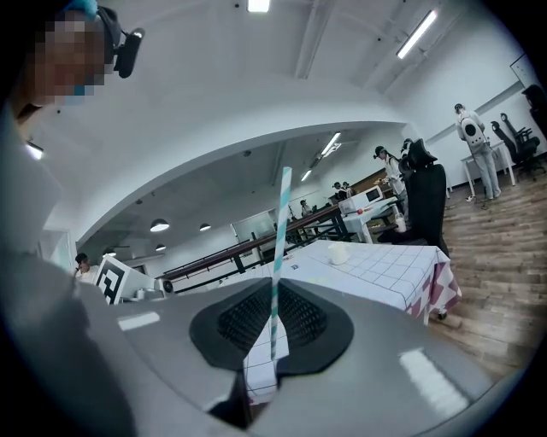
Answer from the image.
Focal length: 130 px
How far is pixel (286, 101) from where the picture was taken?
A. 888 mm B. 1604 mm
B.
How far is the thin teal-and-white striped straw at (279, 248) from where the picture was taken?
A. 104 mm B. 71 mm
A.
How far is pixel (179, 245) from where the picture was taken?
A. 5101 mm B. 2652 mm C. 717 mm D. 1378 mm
A.
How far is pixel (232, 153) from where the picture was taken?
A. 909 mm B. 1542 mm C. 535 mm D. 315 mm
B.
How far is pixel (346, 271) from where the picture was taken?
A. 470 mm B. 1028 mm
A.
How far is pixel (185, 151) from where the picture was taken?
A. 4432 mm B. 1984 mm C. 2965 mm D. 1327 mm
D.
